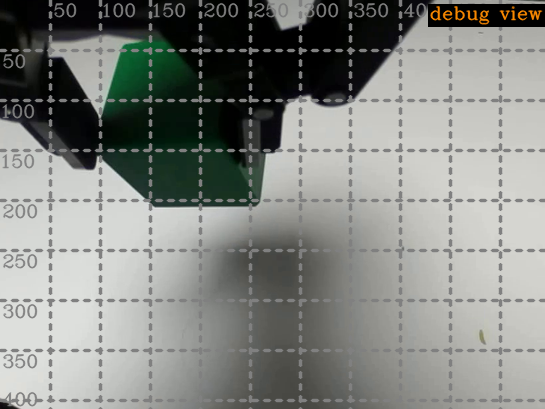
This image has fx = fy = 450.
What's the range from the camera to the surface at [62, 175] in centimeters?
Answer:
Close to 46.6 cm.
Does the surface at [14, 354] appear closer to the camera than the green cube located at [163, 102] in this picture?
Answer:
No
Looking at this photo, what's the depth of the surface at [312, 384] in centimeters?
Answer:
Approximately 29.0 cm.
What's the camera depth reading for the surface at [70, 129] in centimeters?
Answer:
Depth: 14.3 cm.
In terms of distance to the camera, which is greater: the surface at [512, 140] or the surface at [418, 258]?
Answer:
The more distant is the surface at [512, 140].
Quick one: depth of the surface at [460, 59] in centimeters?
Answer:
57.0 cm or so.
